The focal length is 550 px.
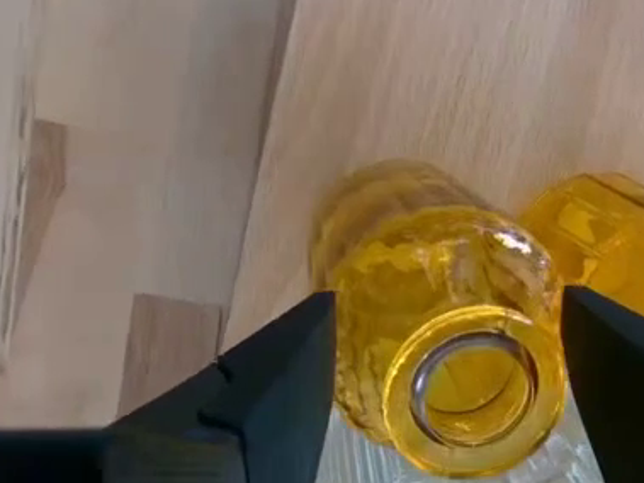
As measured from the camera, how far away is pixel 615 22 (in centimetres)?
17.4

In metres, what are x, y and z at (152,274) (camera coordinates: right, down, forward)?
(-0.068, 0.013, 0.238)

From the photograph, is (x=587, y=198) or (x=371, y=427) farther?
(x=587, y=198)

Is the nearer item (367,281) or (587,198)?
(367,281)

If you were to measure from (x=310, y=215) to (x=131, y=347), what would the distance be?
0.109 m

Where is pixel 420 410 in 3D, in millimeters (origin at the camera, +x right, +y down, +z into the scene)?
(18, 30, 99)

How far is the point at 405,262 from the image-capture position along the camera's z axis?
0.365 ft

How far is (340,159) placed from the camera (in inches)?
7.20

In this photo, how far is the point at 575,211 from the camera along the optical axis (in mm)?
172

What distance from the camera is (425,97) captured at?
0.178m

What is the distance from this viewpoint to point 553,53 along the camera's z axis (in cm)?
17.6

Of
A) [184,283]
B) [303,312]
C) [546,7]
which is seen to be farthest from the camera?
[184,283]

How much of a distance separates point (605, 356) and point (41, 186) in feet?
0.694

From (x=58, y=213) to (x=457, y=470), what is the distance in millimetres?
187

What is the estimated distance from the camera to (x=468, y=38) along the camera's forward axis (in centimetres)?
17.4

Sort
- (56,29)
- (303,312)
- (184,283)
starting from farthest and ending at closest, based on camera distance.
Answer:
1. (184,283)
2. (56,29)
3. (303,312)

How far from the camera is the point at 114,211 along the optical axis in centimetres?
23.0

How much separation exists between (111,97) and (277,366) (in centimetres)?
17.5

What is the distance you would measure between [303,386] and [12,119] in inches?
7.38

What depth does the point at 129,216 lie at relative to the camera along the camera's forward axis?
23.1 cm

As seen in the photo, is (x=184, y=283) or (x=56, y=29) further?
(x=184, y=283)

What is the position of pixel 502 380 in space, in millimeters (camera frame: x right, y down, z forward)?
(34, 26, 102)

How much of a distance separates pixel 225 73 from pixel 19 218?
97 millimetres
